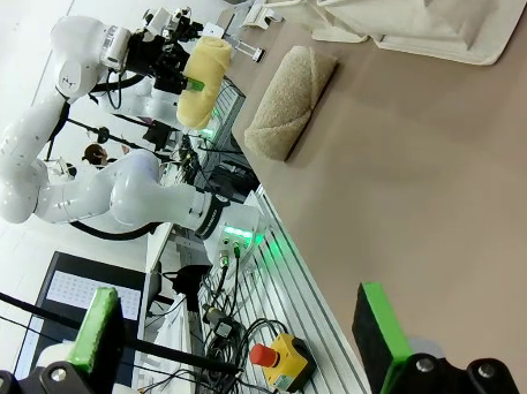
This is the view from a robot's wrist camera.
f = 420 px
Estimate how far from the lens the beige terry-cloth towel @ (287, 104) is.
A) 205.2 cm B) 71.1 cm C) 348.8 cm D) 120.8 cm
Answer:
B) 71.1 cm
Determine the physical width of the beige terry-cloth towel @ (287, 104).
A) 14.1 cm B) 8.7 cm
Answer:
B) 8.7 cm
What length does the beige terry-cloth towel @ (287, 104) have?
A) 20.4 cm B) 82.6 cm C) 41.1 cm
Answer:
A) 20.4 cm
